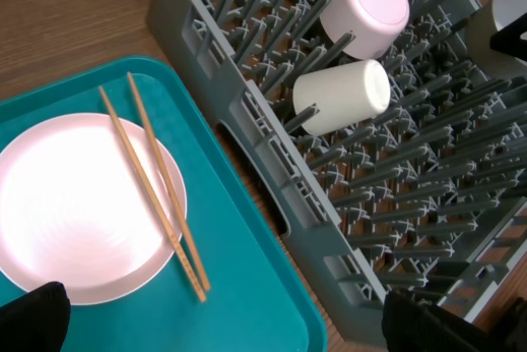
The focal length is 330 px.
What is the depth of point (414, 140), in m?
0.464
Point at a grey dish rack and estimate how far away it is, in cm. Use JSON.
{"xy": [410, 193], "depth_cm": 43.3}
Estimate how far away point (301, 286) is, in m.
0.377
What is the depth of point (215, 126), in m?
0.392
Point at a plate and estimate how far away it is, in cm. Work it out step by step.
Location: (71, 230)
Edges: (23, 132), (105, 301)
Apparent size = √((105 − 23)² + (301 − 132)²) = 188 px
True size ≈ 17.9 cm
Distance = focal length × true size ÷ apparent size = 330 × 17.9 ÷ 188 = 31.4 cm
